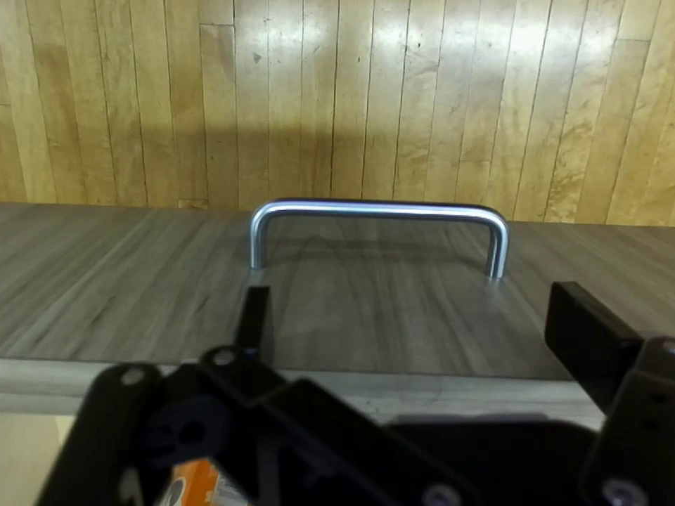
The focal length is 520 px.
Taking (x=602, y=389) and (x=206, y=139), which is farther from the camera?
(x=206, y=139)

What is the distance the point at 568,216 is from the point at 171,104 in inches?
30.57

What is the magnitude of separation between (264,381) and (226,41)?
899 mm

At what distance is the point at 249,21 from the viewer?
2.895 ft

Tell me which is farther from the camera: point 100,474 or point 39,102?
point 39,102

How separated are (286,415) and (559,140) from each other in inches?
39.50

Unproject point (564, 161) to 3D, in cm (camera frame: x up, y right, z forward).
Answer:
(17.0, 42.2, 98.5)

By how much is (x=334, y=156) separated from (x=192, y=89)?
28.4 cm

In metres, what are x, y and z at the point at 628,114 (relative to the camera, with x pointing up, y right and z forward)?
(0.250, 0.526, 0.962)

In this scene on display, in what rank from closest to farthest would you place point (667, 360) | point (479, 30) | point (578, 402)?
point (667, 360) → point (578, 402) → point (479, 30)

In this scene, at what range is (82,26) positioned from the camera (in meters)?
0.88

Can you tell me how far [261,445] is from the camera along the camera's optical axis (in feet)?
0.32

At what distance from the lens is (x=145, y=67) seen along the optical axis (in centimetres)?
90.3

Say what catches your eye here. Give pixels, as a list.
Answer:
- orange can [194, 484]

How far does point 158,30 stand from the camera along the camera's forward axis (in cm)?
88.3

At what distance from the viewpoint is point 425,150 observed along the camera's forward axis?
3.176 ft

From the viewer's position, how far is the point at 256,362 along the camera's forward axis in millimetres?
115

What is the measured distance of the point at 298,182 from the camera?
0.97 meters
